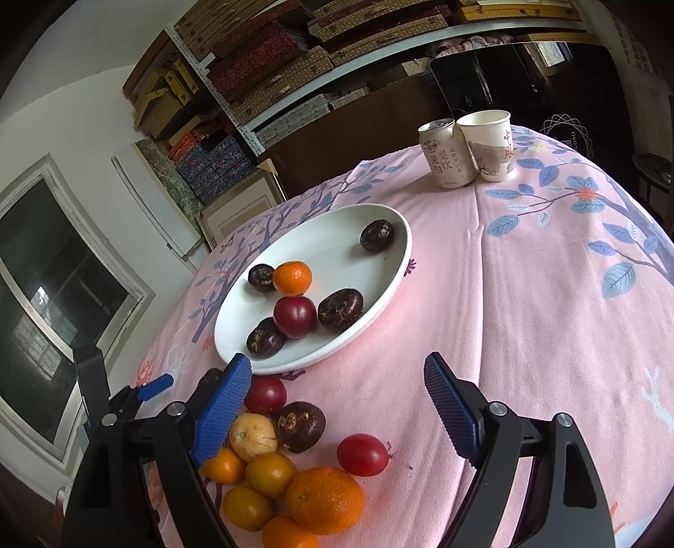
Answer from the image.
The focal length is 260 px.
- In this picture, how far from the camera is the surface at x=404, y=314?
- 216 millimetres
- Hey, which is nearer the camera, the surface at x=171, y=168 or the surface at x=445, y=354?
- the surface at x=445, y=354
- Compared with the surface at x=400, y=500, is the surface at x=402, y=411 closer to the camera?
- no
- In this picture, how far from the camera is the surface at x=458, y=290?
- 200 millimetres
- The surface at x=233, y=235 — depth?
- 693 millimetres
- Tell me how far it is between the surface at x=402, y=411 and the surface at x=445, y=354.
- 50 millimetres
